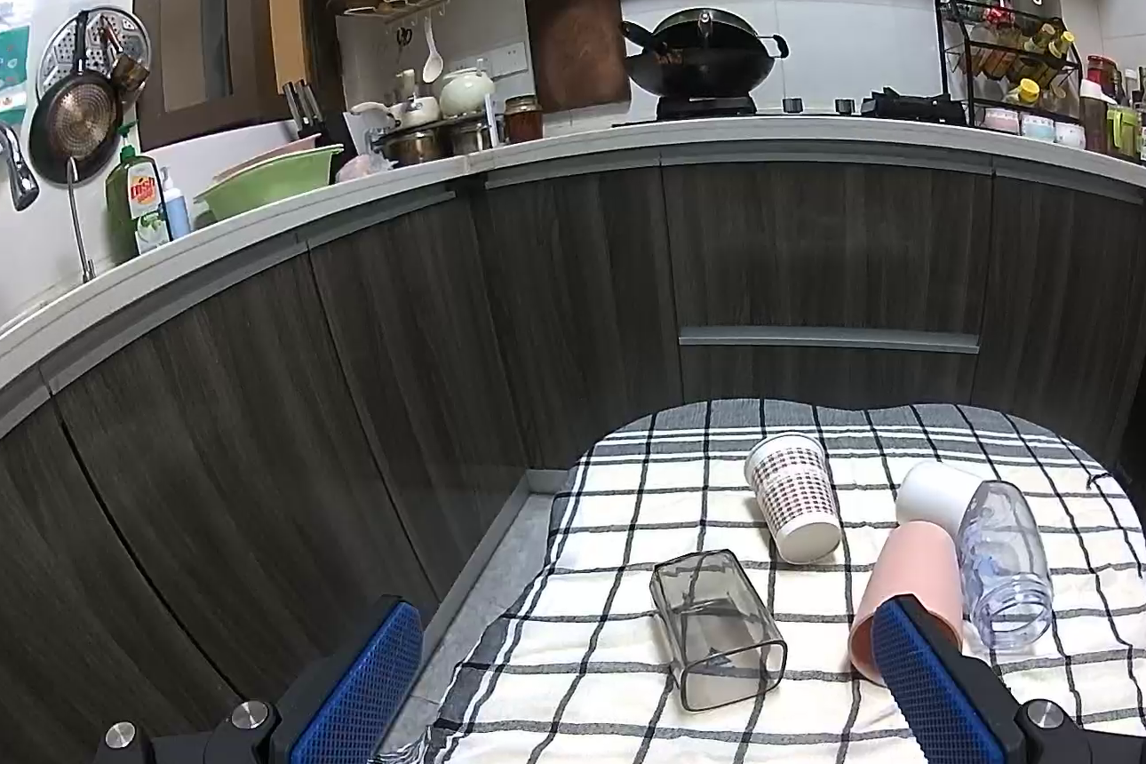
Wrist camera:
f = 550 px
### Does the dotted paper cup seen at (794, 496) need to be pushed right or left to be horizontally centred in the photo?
left

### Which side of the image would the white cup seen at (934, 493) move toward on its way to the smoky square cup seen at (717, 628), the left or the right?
left

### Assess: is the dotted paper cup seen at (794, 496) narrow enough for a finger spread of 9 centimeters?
yes

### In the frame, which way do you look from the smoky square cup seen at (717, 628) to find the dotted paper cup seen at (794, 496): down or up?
up

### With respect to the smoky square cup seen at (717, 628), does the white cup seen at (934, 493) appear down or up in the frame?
up

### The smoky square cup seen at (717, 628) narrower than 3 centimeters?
no

